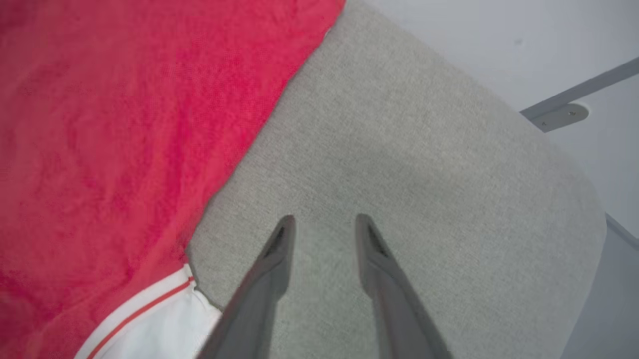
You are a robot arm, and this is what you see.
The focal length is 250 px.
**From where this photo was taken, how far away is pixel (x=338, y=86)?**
0.224 m from the camera.

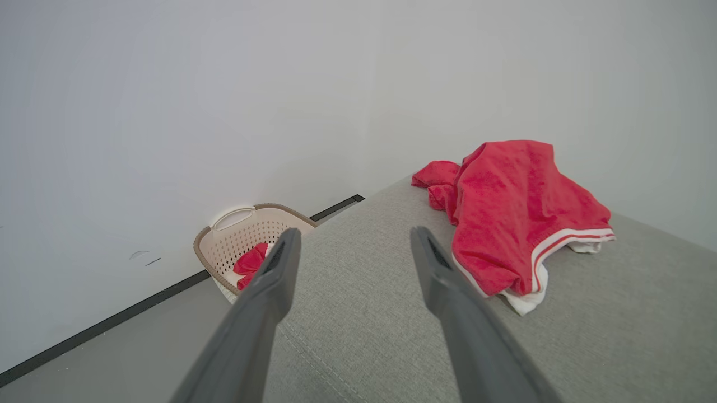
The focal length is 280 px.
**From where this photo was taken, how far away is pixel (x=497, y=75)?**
0.607 m from the camera.

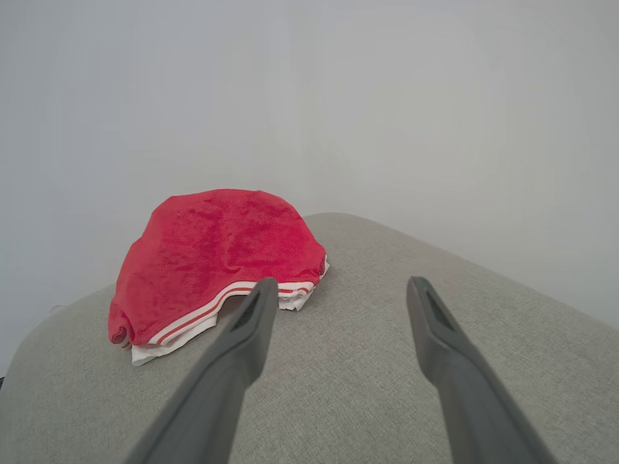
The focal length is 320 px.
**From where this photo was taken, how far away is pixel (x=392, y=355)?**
0.273 m from the camera.

